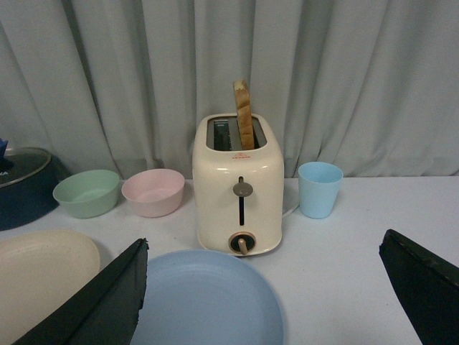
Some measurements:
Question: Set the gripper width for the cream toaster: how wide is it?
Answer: 121 mm

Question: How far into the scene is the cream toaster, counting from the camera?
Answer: 354 mm

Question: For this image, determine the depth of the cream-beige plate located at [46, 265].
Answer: 426 mm

